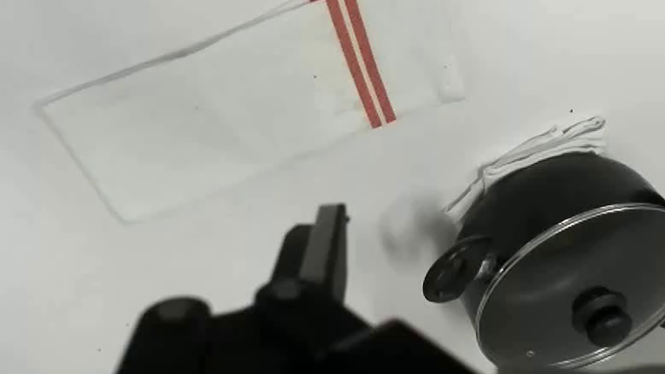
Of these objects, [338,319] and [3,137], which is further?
[3,137]

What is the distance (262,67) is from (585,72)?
318mm

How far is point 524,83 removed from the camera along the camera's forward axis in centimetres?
59.6

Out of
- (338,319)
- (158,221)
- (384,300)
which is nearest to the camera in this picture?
(338,319)

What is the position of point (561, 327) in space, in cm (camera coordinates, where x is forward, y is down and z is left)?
(60.5, 13.9, -22.5)

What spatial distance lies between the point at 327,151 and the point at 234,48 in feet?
0.44

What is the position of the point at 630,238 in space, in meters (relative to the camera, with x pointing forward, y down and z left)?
(0.553, 0.048, -0.273)

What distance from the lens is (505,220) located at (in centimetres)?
59.2

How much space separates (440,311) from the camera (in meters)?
0.75

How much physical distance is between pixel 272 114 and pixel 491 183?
0.24 meters

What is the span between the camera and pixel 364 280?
27.50 inches

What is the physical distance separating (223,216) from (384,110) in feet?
0.61

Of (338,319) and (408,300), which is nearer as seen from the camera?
(338,319)

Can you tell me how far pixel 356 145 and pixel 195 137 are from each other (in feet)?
0.48

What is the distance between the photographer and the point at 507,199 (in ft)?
2.00

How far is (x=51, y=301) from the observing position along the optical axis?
0.64m

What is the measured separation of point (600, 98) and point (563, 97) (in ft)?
0.14

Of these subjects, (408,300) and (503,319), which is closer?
(503,319)

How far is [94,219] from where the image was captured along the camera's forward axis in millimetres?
596

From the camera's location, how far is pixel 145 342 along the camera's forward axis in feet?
0.35

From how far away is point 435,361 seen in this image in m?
0.09

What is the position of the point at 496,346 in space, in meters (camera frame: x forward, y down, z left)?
(0.610, 0.157, -0.161)

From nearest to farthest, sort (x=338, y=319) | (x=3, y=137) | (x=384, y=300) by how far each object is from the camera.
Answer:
(x=338, y=319) → (x=3, y=137) → (x=384, y=300)
